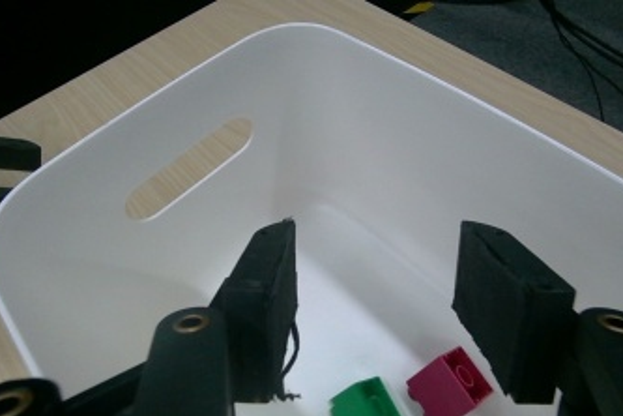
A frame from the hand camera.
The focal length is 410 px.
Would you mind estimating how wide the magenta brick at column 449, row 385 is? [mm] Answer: 38 millimetres
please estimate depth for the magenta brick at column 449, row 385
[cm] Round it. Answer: 22 centimetres
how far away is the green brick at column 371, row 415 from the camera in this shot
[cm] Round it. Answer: 22 centimetres
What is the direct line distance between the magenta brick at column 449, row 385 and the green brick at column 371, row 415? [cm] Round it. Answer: 5 centimetres
